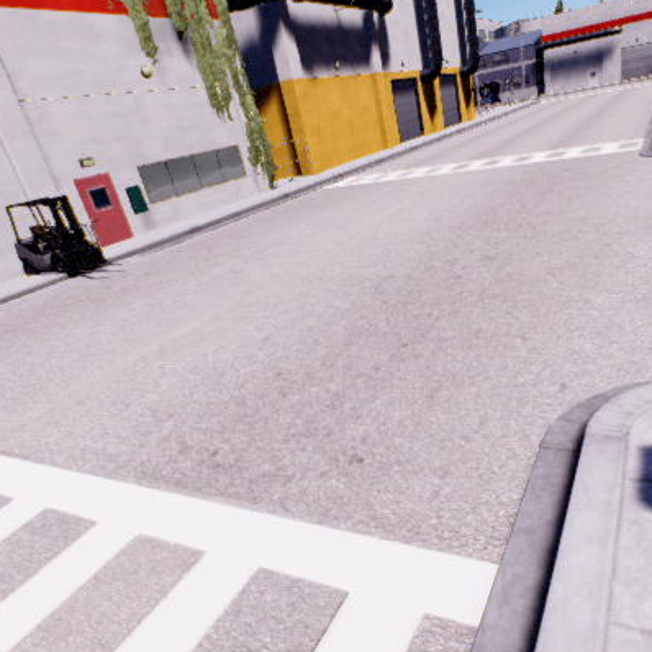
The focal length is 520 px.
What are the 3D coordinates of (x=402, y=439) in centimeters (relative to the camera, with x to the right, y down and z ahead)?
(79, 117, 522)

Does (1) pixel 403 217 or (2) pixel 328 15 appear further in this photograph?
(2) pixel 328 15

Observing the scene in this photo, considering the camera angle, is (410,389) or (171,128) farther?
(171,128)

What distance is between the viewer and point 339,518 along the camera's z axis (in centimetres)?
439

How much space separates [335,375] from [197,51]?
21.9 meters

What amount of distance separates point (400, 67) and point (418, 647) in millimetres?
44043

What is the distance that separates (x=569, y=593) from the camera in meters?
2.83

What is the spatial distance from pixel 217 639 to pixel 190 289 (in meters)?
10.3

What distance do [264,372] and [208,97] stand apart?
67.3ft

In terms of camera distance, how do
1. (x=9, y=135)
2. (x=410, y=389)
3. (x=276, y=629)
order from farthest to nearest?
(x=9, y=135) → (x=410, y=389) → (x=276, y=629)

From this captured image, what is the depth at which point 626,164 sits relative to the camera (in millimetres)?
16284

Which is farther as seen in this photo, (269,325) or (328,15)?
(328,15)

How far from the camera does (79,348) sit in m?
10.7

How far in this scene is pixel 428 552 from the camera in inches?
149

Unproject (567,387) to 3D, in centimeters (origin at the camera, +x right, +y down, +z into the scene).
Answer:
(262, 67, 533)

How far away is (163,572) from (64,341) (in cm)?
808

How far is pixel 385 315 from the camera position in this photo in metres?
8.59

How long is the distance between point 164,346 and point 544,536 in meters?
7.56

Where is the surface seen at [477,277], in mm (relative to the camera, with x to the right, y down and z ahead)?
(2781, -863, 9291)

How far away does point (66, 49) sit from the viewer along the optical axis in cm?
1971

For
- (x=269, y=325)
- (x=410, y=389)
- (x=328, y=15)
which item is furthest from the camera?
(x=328, y=15)

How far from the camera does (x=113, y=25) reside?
2114cm

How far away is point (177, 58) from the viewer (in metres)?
23.5
